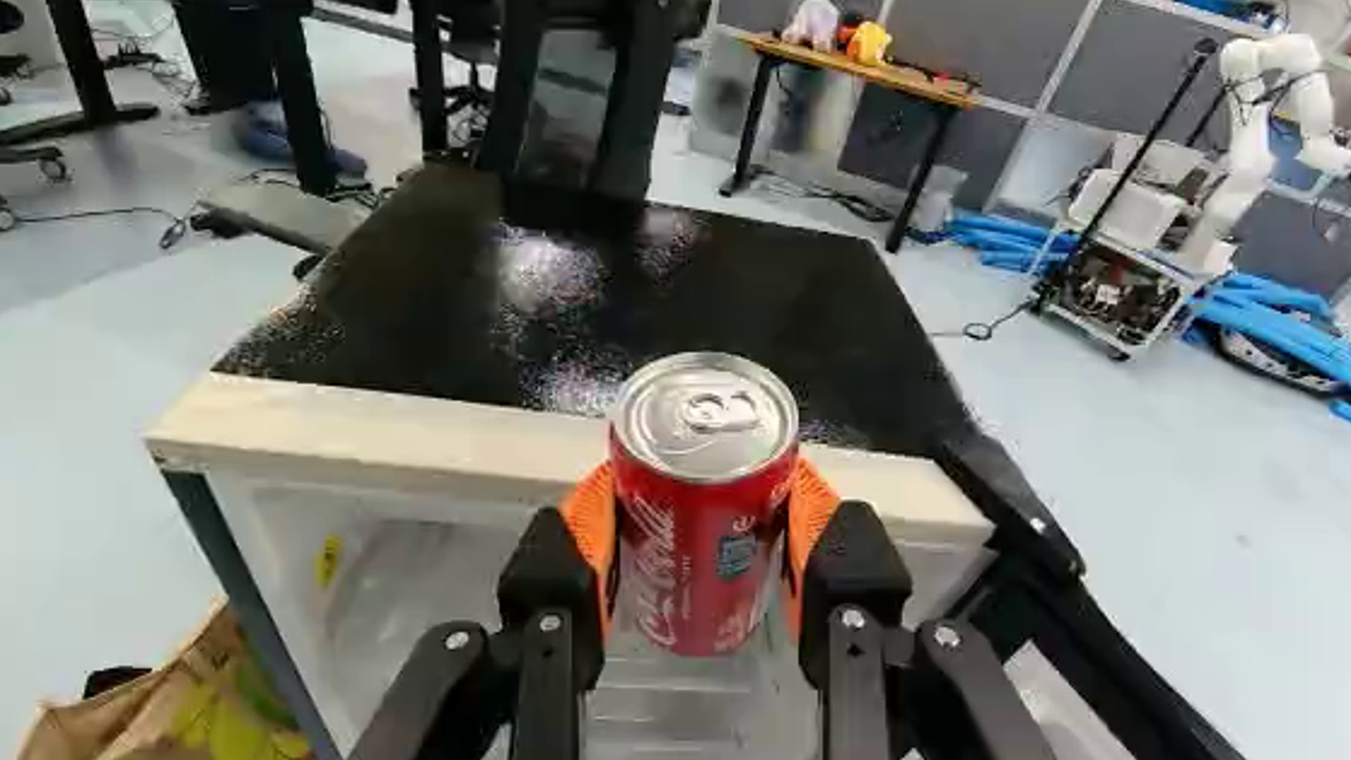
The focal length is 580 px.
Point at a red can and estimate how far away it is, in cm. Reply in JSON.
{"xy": [703, 428], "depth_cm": 16.8}
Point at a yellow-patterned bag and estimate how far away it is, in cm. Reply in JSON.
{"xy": [186, 753], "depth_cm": 64.8}
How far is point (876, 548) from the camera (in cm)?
14.3
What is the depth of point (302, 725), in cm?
45.5
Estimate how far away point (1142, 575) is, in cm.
148.7
